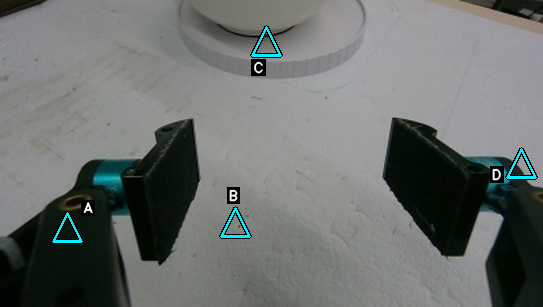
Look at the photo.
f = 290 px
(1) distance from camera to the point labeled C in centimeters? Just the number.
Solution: 22
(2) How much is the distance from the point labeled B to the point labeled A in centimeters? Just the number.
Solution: 9
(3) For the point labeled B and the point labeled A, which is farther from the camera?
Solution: point labeled B
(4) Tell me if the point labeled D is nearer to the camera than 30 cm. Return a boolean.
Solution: true
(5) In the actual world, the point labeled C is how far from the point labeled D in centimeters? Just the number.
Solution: 19
